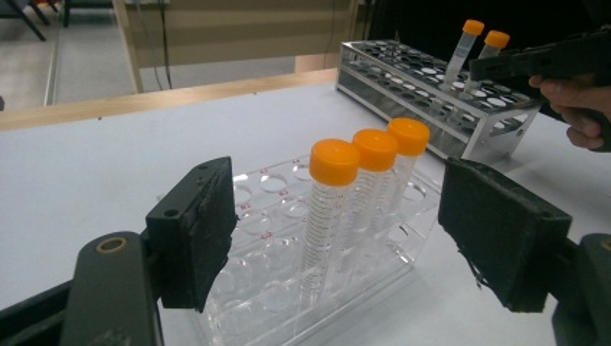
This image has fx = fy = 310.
**To grasp the orange cap near <333, 157>, what opening width is needed, in centimeters?**
1.9 centimeters

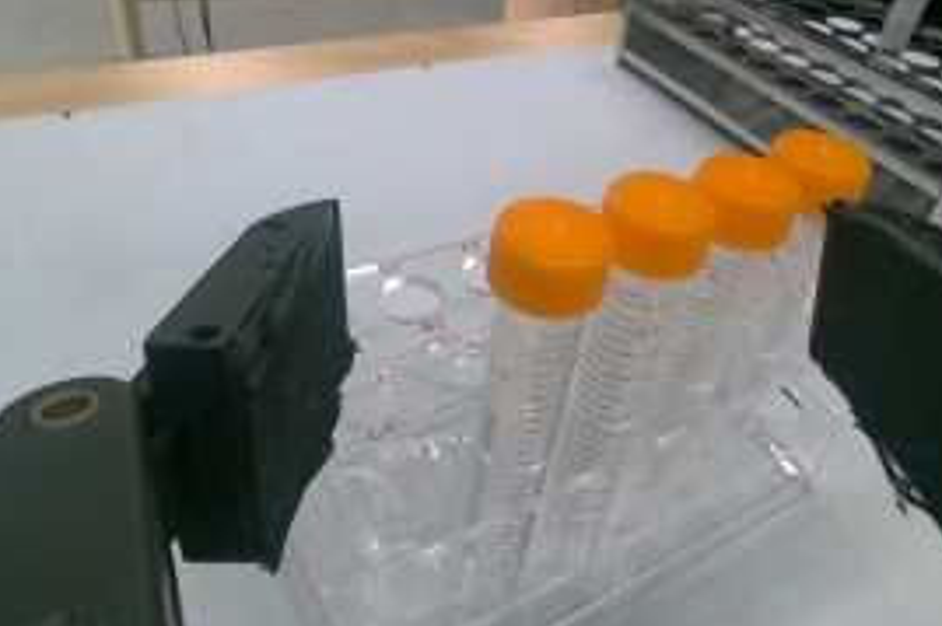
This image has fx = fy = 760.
**To grasp the cap near <551, 236>, what opening width is needed, in centimeters?**
1.9 centimeters

